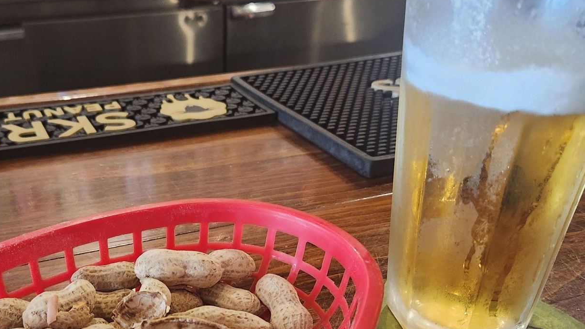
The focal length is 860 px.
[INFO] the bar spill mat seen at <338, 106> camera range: 110.7 cm.
